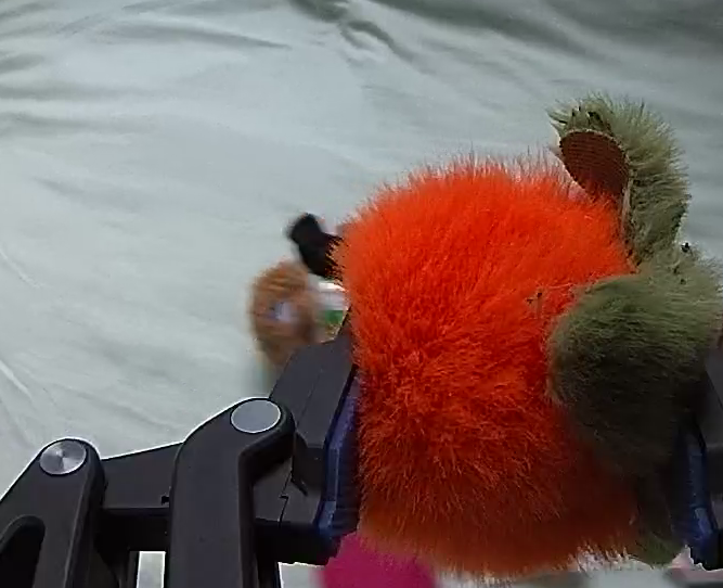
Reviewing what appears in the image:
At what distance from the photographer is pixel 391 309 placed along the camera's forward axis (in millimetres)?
100

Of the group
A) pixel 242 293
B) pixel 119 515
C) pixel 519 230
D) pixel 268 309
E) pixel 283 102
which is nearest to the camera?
pixel 119 515

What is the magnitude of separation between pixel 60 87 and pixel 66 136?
0.232ft

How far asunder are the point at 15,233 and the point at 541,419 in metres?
0.575

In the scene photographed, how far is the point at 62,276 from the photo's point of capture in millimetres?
532

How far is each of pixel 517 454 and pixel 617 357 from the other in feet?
0.064

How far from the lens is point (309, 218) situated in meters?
0.523

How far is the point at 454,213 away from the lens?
0.347 ft

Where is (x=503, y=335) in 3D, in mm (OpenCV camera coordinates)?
(20, 6, 93)

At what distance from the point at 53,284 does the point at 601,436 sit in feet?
1.736

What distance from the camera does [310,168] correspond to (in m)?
0.580

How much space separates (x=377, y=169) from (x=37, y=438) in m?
0.369

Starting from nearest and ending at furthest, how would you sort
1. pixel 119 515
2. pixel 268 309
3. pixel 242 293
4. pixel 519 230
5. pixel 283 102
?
pixel 119 515, pixel 519 230, pixel 268 309, pixel 242 293, pixel 283 102

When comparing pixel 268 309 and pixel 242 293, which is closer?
pixel 268 309

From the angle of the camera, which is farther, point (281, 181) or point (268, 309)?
point (281, 181)

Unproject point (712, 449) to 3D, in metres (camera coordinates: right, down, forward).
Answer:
(0.042, 0.022, 0.074)

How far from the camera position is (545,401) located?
0.090 metres

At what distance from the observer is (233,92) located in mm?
624

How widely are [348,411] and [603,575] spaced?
394mm

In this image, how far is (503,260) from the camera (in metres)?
0.099

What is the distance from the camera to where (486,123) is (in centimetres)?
59.5

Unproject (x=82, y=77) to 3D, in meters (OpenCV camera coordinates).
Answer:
(-0.303, -0.205, 0.638)

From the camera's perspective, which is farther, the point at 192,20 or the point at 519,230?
the point at 192,20
